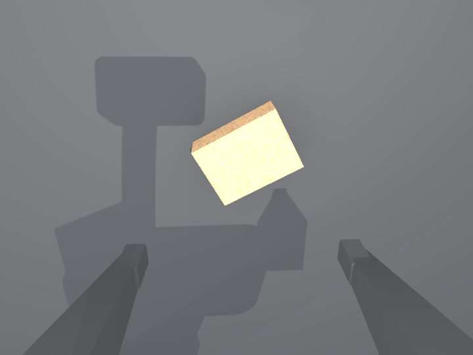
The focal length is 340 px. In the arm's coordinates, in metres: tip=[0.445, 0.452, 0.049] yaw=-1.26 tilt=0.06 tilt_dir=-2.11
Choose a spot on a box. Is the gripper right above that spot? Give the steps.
Box: at (246, 154)
Spot straight below the gripper: (231, 158)
Offset right in the picture ≈ 0.010 m
Offset up in the picture ≈ 0.002 m
Picture right, in the arm's axes = (cos(yaw), sin(yaw)) = (cos(-1.26), sin(-1.26)) = (0.306, -0.952)
Picture up, in the arm's axes = (-sin(yaw), cos(yaw)) = (0.952, 0.306)
Move = offset right · picture right + offset up · picture up = 0.010 · (0.306, -0.952) + 0.002 · (0.952, 0.306) = (0.005, -0.009) m
New position = tip + move = (0.445, 0.452) + (0.005, -0.009) = (0.450, 0.443) m
Length of the move = √(0.005² + (-0.009)²) = 0.010 m
Lined up (within 0.02 m)? 0.010 < 0.02, so yes
